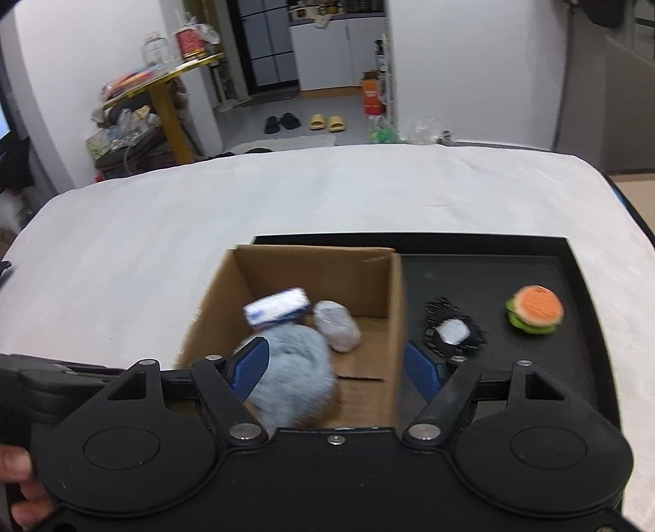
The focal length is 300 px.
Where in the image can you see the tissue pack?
(277,306)

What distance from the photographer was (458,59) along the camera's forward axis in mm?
1096

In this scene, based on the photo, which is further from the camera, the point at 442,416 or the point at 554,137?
the point at 554,137

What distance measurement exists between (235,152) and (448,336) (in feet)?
5.976

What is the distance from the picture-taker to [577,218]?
37.8 cm

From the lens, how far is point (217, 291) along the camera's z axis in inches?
9.70

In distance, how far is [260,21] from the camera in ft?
7.338

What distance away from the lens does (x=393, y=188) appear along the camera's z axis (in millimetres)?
493

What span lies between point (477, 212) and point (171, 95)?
4.954ft

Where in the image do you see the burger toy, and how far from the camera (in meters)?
[534,309], 0.257 meters

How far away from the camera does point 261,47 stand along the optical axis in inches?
96.78

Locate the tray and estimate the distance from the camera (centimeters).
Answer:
[573, 262], 28.6 centimeters

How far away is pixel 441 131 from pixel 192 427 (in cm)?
162.1

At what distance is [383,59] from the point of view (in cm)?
138.5

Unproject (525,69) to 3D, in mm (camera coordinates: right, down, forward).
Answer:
(920, -973, 1031)

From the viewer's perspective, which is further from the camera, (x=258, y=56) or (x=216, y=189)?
(x=258, y=56)

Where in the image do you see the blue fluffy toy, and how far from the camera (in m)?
(293, 379), 0.208 m

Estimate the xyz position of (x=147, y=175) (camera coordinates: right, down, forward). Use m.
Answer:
(-0.530, -0.265, 0.713)

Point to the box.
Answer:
(393,327)

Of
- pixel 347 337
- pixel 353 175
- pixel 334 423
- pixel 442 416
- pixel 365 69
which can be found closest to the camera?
pixel 442 416

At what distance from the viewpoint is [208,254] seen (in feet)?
1.439

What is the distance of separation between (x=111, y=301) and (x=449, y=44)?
5.054 ft
